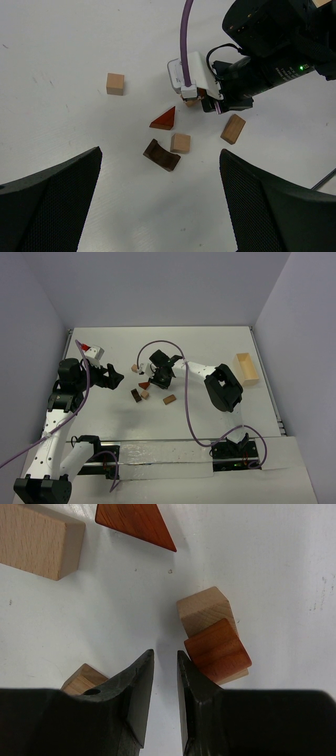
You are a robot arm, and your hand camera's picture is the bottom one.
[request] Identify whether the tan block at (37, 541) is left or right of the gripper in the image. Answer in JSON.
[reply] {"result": "left"}
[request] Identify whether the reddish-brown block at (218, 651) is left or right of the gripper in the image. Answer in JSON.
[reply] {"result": "right"}
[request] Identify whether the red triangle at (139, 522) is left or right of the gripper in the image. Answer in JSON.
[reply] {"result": "left"}
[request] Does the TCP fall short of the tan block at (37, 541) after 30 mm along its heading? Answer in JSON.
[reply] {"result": false}
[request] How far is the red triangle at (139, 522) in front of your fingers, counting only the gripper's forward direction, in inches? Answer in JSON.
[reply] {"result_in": 0.8}
